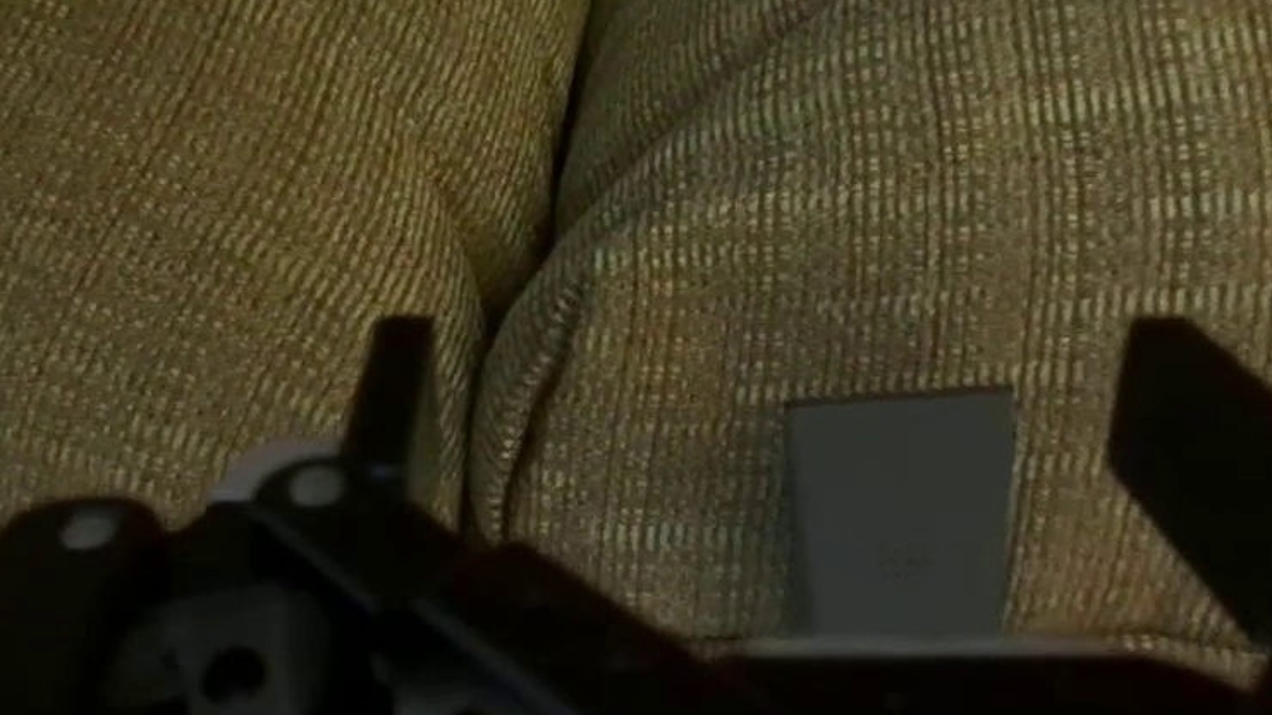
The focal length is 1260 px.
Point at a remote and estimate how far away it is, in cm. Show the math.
Location: (906, 511)
Endpoints: (791, 513), (1011, 513)
Apparent span = 1011 - 791 = 220 px
True span ≈ 4.7 cm
Depth = focal length · true span / apparent span = 1260 · 4.7 / 220 = 26.9 cm
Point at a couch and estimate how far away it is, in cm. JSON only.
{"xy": [76, 124], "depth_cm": 31.7}
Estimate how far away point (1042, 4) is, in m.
0.32
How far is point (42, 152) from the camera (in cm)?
31.3
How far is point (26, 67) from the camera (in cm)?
32.3
